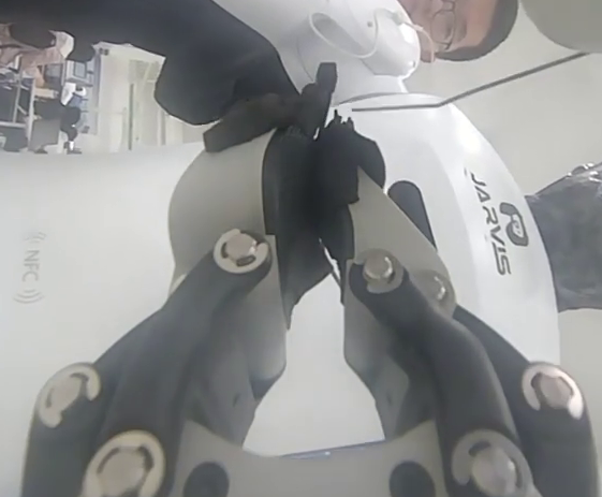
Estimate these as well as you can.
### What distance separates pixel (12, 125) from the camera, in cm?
Around 386.2 centimetres.

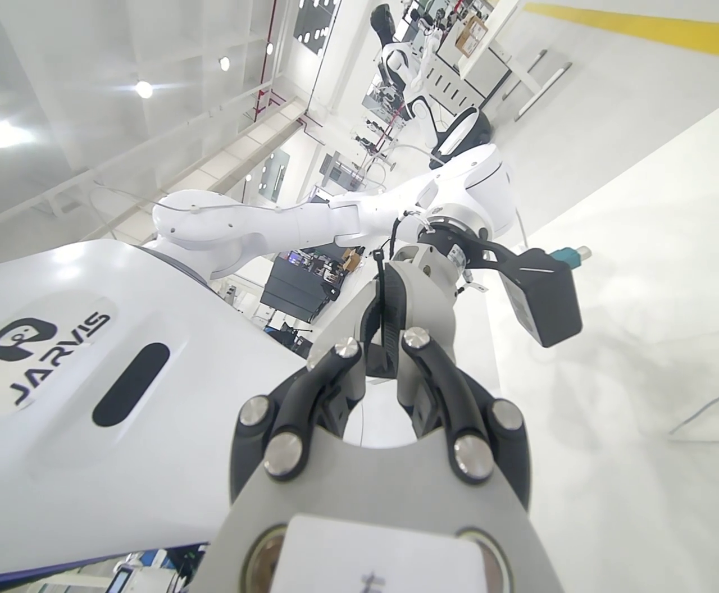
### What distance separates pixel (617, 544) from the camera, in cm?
Around 25.1 centimetres.

